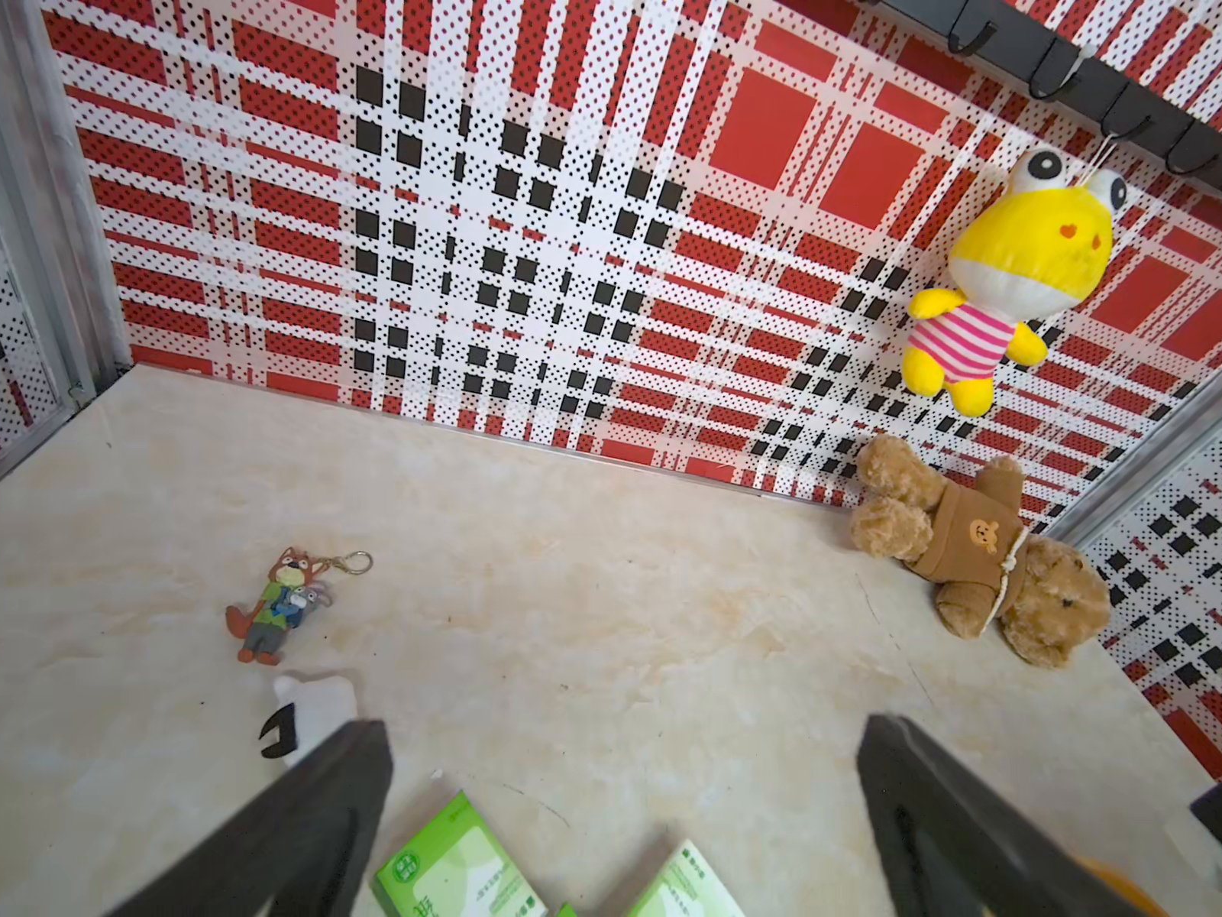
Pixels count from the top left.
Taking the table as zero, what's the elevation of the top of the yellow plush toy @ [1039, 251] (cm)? 39.9 centimeters
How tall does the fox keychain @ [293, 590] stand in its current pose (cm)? 2.2 centimeters
